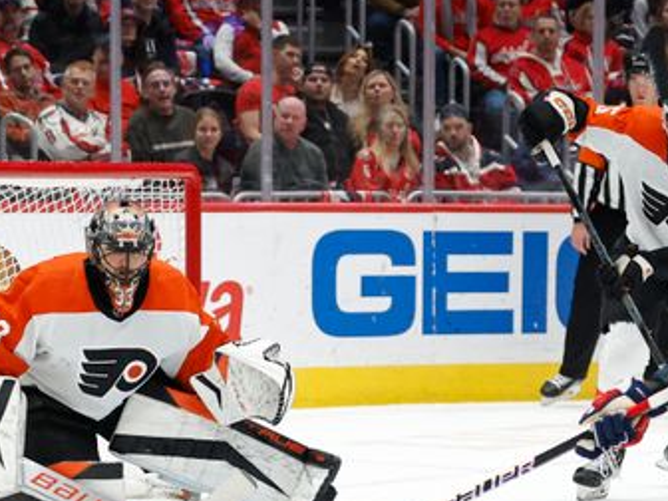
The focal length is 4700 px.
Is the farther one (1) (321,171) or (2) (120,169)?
(1) (321,171)

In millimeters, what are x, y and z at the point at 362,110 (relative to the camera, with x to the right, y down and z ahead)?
(113, -550, 18467)

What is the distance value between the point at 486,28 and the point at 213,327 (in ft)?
26.9

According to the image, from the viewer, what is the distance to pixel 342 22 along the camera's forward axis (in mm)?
18812

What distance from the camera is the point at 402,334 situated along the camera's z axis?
18289 mm

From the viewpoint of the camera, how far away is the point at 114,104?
1740 centimetres

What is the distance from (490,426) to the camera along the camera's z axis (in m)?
16.9

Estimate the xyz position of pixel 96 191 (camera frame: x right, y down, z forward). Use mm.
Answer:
(-675, -167, 13358)

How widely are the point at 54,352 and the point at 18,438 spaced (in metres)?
0.40

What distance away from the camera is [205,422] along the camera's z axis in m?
10.8

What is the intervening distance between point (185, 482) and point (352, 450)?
422cm

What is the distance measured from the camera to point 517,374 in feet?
62.0

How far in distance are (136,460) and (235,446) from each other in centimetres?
28

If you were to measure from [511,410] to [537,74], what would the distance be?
1.92 metres

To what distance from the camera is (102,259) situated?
10.6 meters

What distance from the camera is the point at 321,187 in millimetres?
18100

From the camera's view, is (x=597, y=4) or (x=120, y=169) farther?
(x=597, y=4)

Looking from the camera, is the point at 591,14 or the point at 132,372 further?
the point at 591,14

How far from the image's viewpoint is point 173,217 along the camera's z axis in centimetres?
1313

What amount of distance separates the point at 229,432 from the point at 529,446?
4903 mm

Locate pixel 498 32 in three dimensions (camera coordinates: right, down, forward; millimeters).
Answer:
(674, -895, 19374)
